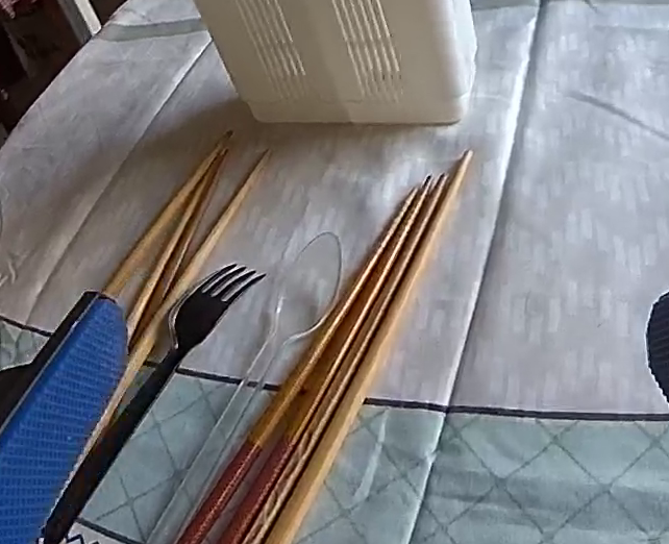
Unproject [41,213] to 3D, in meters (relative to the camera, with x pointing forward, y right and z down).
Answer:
(0.391, -0.193, -0.031)

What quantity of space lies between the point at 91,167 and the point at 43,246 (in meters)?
0.07

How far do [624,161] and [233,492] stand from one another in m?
0.23

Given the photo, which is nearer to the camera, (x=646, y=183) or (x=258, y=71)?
(x=646, y=183)

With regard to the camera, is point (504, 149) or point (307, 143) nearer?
point (504, 149)

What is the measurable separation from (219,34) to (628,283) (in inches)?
9.51

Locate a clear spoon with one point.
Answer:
(281, 345)

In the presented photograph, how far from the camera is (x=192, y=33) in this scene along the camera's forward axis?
0.48 meters

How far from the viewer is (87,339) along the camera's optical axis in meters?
0.10

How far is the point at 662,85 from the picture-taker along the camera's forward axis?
0.997ft

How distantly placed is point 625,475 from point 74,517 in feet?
0.73

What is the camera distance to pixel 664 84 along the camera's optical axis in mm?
305

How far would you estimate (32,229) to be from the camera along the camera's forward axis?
15.11 inches

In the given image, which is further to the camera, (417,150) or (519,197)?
(417,150)

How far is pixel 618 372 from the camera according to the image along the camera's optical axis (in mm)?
229

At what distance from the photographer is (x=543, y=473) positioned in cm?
21.6

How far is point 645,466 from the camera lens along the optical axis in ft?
0.67

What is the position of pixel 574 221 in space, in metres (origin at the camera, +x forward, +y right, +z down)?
(0.273, 0.107, -0.020)
